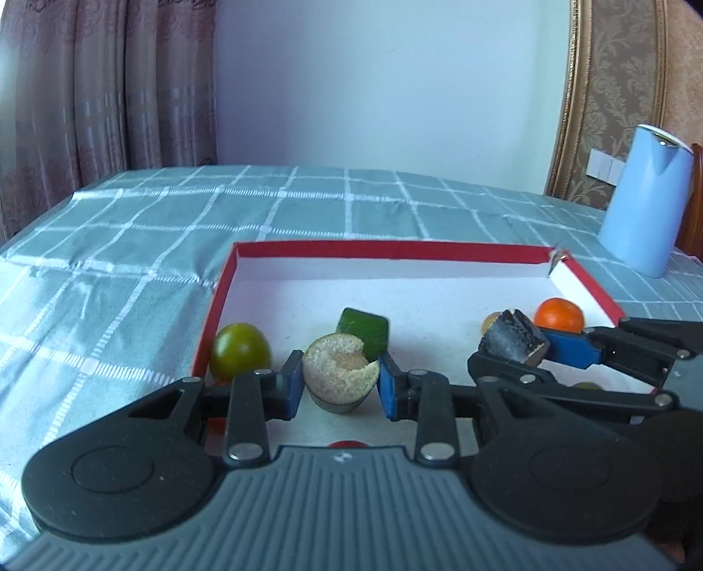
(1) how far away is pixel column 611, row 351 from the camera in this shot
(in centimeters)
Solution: around 12.2 cm
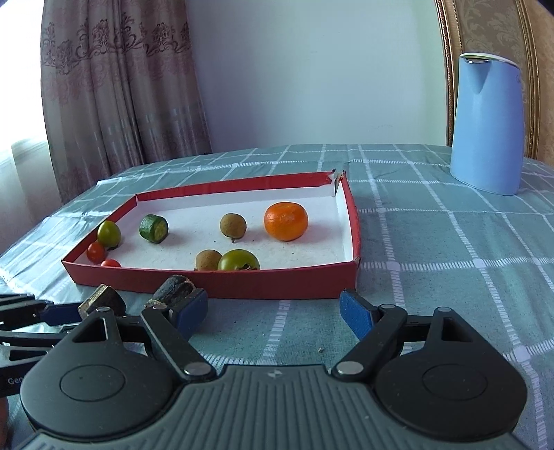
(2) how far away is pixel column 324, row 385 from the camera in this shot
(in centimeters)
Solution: around 5.1 cm
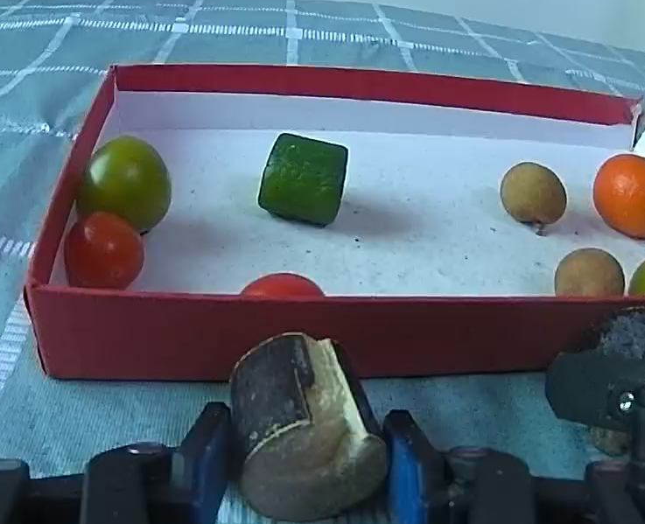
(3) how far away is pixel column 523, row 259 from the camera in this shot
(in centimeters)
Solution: around 25.8 cm
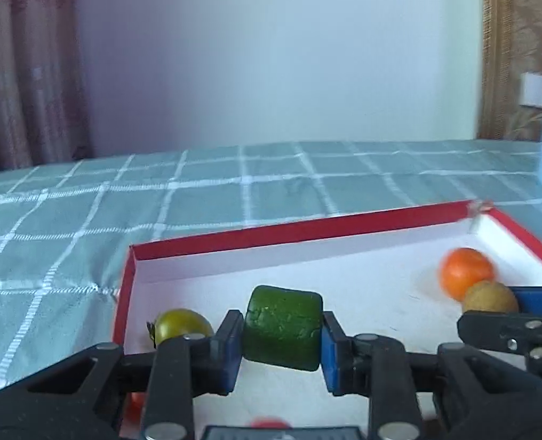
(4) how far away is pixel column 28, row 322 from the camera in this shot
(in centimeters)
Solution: around 25.3 cm
